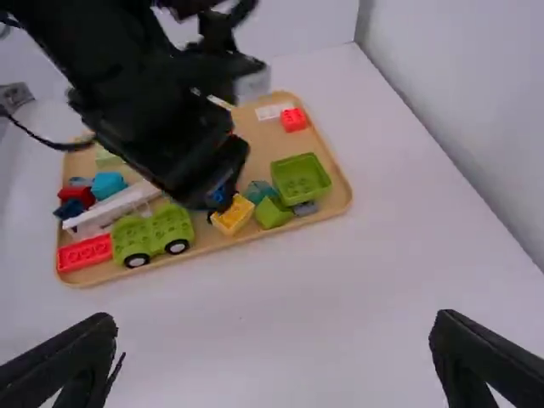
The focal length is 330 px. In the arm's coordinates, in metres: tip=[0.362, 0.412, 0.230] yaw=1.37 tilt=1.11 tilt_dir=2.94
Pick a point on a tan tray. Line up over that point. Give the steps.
Tan tray: pixel (263, 146)
Where the gripper would land: below the picture
Gap right in the picture ≈ -0.021 m
Gap up in the picture ≈ 0.356 m
Picture right, in the arm's axes = (cos(yaw), sin(yaw)) = (cos(1.37), sin(1.37)) = (0.199, 0.980)
Picture up, in the arm's axes = (-sin(yaw), cos(yaw)) = (-0.980, 0.199)
Move = gap right * picture right + gap up * picture up = -0.021 * (0.199, 0.980) + 0.356 * (-0.980, 0.199) = (-0.353, 0.050) m
Goal = tip + move = (0.362, 0.412) + (-0.353, 0.050) = (0.009, 0.462) m
Distance to move = sqrt((-0.353)^2 + 0.050^2) = 0.357 m
Already lined up (within 0.02 m)? 0.357 >= 0.02, so no
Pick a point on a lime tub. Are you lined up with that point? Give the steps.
Lime tub: pixel (302, 178)
Where the gripper would land: below the picture
Gap right in the picture ≈ 0.032 m
Gap up in the picture ≈ 0.265 m
Picture right, in the arm's axes = (cos(yaw), sin(yaw)) = (cos(1.37), sin(1.37)) = (0.199, 0.980)
Picture up, in the arm's axes = (-sin(yaw), cos(yaw)) = (-0.980, 0.199)
Move = gap right * picture right + gap up * picture up = 0.032 * (0.199, 0.980) + 0.265 * (-0.980, 0.199) = (-0.253, 0.084) m
Goal = tip + move = (0.362, 0.412) + (-0.253, 0.084) = (0.109, 0.496) m
Distance to move = sqrt((-0.253)^2 + 0.084^2) = 0.267 m
Lined up (within 0.02 m)? 0.267 >= 0.02, so no
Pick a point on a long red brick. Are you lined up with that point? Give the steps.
Long red brick: pixel (85, 253)
Where the gripper would land: below the picture
Gap right in the picture ≈ -0.235 m
Gap up in the picture ≈ 0.174 m
Picture right, in the arm's axes = (cos(yaw), sin(yaw)) = (cos(1.37), sin(1.37)) = (0.199, 0.980)
Picture up, in the arm's axes = (-sin(yaw), cos(yaw)) = (-0.980, 0.199)
Move = gap right * picture right + gap up * picture up = -0.235 * (0.199, 0.980) + 0.174 * (-0.980, 0.199) = (-0.217, -0.196) m
Goal = tip + move = (0.362, 0.412) + (-0.217, -0.196) = (0.145, 0.216) m
Distance to move = sqrt((-0.217)^2 + (-0.196)^2) = 0.292 m
Lined up (within 0.02 m)? 0.292 >= 0.02, so no
